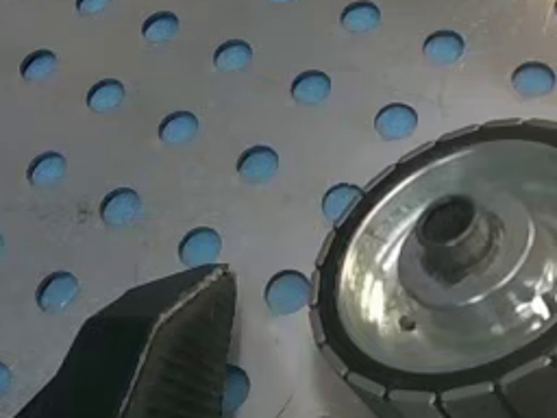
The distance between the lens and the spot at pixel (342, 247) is 0.099 meters.
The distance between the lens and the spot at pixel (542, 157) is 0.092 meters.
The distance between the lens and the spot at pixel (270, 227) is 0.125 meters.
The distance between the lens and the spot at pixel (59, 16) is 0.161 meters.
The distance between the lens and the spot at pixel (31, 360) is 0.125 meters.
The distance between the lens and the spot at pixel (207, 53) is 0.145 meters.
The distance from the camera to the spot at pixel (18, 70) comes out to 0.157 meters.
